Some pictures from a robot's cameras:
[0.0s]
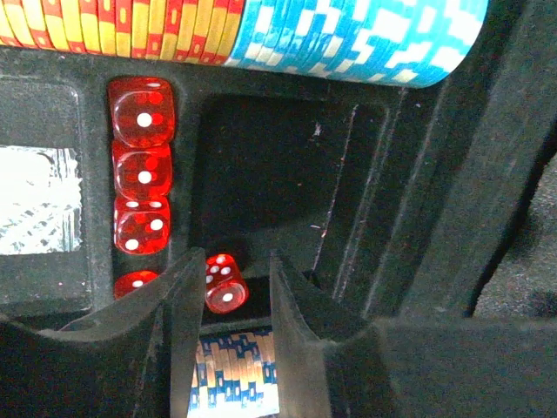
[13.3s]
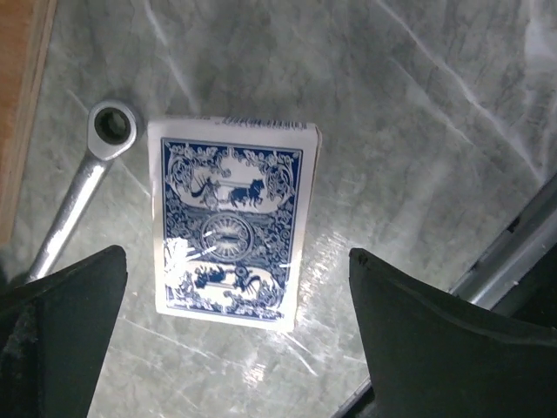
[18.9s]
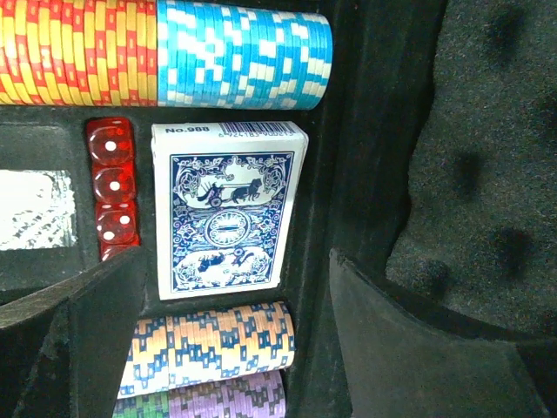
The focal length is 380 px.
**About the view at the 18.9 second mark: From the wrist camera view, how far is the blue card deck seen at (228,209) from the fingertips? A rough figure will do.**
3 cm

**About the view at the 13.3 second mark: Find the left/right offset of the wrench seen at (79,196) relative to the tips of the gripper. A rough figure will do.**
8 cm to the left

